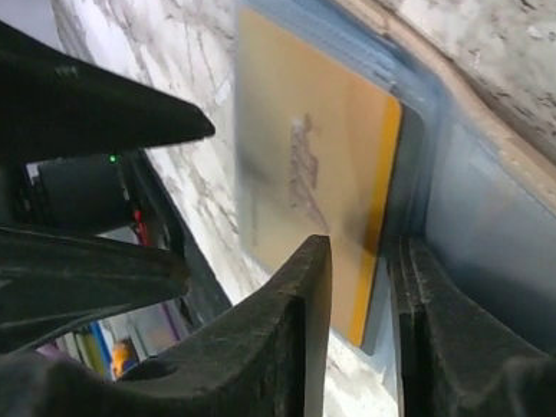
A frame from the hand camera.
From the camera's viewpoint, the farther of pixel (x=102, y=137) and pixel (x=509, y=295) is pixel (x=102, y=137).
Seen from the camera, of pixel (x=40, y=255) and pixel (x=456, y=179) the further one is pixel (x=40, y=255).
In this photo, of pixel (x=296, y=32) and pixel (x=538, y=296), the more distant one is pixel (x=296, y=32).
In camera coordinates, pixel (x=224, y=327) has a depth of 9 cm.
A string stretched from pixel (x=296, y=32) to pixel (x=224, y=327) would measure 8 cm.
